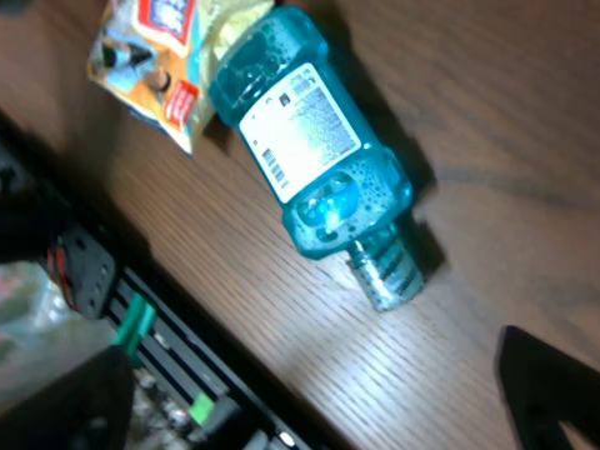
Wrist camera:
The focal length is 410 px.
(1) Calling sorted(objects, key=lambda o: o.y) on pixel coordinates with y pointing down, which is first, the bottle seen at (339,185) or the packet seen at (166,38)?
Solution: the packet
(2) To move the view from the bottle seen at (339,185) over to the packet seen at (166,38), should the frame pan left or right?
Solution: left
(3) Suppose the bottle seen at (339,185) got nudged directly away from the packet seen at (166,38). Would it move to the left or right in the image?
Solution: right
